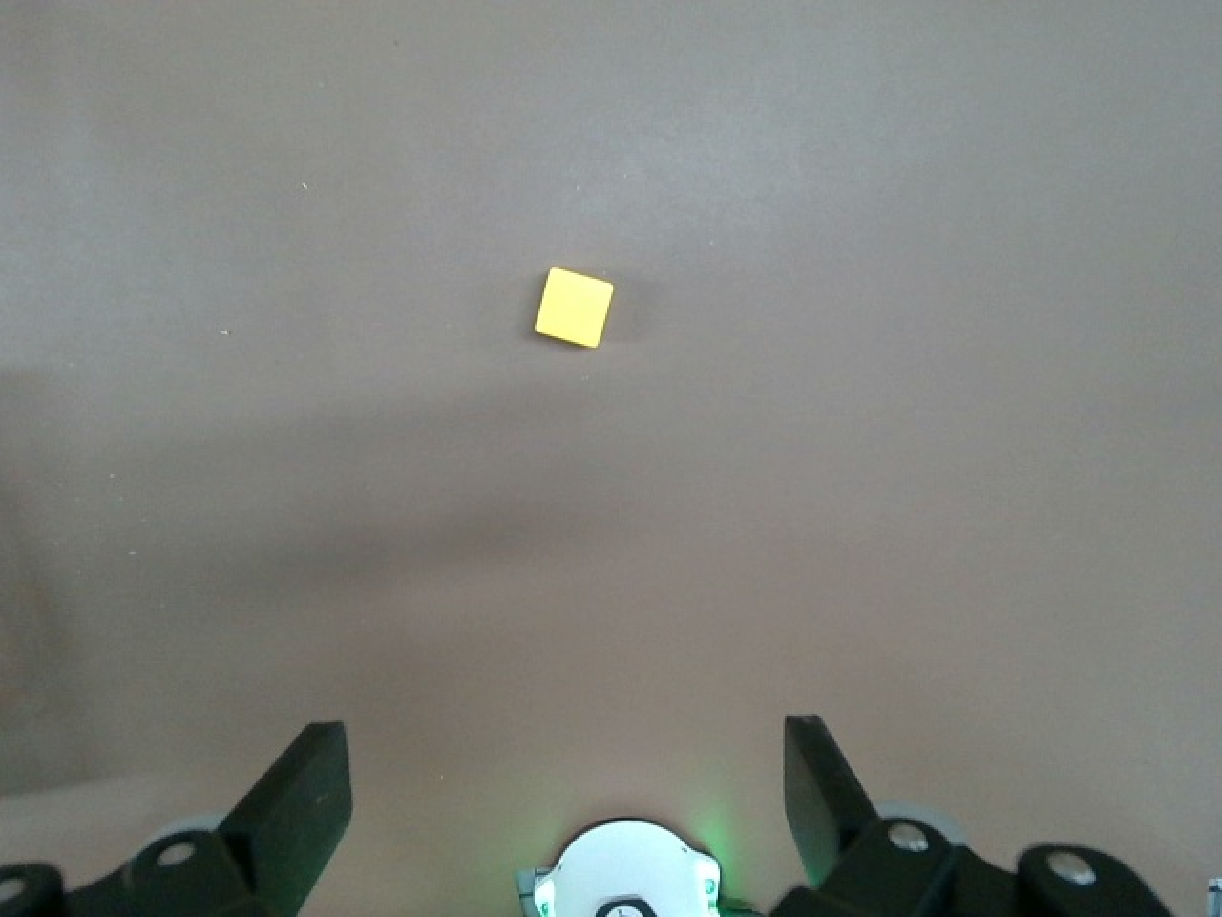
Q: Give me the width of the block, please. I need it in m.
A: 0.051 meters
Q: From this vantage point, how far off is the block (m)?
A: 0.580 meters
